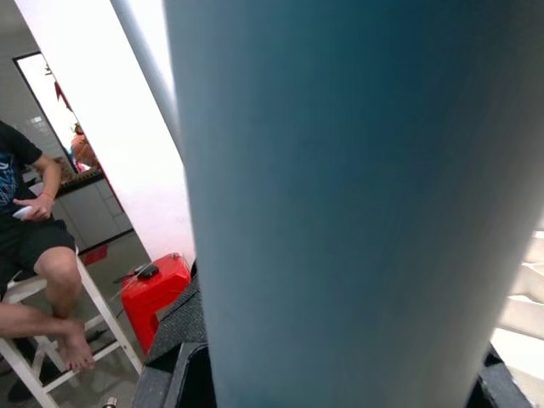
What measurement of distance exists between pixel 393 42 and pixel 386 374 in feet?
0.163

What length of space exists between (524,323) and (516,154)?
0.961 feet

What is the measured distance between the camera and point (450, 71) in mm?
39

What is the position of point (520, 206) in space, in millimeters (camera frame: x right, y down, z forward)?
(35, 1, 48)

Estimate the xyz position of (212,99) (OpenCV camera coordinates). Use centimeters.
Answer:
(-0.8, -1.3, 4.5)

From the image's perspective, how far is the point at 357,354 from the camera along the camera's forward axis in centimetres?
5.4

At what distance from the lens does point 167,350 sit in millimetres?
67

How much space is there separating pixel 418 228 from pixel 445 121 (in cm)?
1.4

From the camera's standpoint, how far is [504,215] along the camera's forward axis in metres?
0.048

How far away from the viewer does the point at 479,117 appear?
0.041 m

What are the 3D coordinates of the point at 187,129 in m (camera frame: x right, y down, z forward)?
(-0.012, -0.010, 0.050)

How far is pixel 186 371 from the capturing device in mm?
63

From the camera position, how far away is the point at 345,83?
39 mm

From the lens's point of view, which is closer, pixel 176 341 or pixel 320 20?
pixel 320 20

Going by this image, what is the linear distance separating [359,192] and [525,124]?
0.87 inches

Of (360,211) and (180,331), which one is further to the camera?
(180,331)

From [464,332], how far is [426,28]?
0.048m

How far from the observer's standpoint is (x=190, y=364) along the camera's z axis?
64 mm

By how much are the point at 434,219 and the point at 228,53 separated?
34 millimetres

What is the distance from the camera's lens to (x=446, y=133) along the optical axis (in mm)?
41

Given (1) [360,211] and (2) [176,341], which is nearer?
(1) [360,211]
